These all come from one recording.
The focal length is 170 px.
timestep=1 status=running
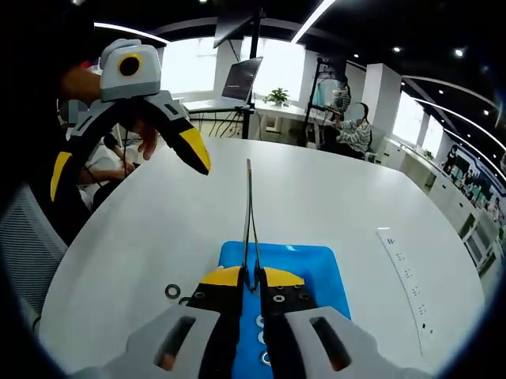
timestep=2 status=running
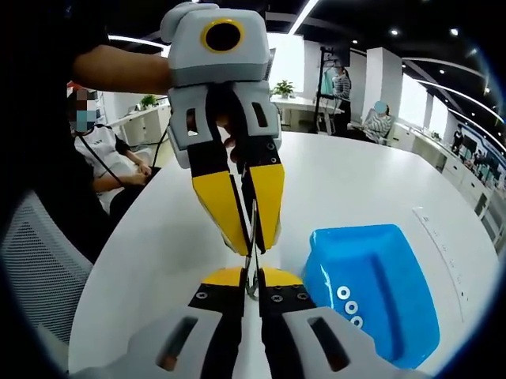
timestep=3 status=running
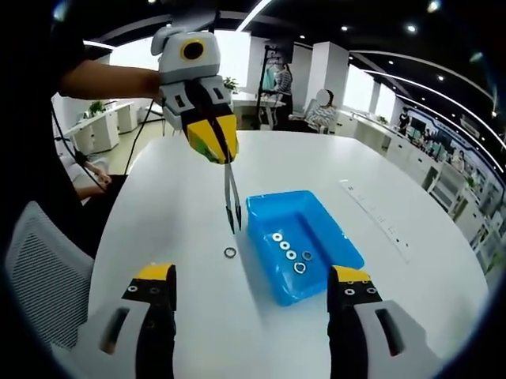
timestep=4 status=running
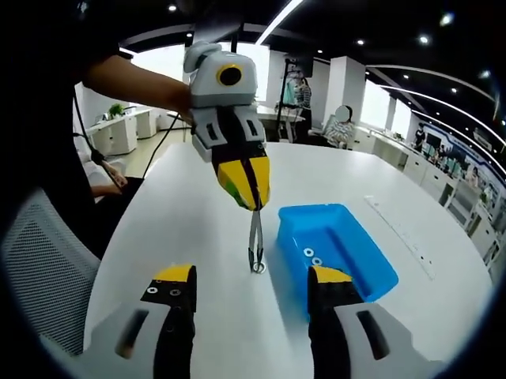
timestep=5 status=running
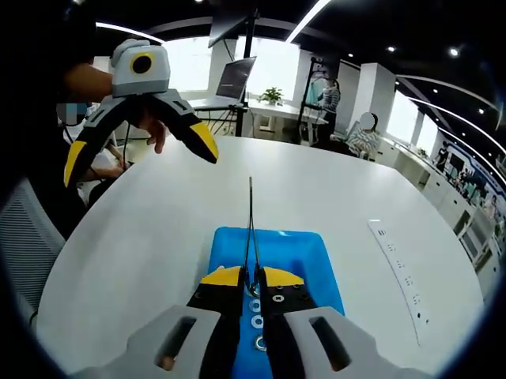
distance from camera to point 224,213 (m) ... 0.271
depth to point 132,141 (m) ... 2.598
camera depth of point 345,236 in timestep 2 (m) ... 0.150
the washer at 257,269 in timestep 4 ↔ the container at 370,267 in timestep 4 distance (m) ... 0.161
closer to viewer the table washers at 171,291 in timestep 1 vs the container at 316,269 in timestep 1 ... table washers
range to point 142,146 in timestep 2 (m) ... 2.730
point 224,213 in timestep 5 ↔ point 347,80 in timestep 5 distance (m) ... 4.637
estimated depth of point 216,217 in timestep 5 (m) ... 0.261
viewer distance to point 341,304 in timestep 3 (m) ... 0.084
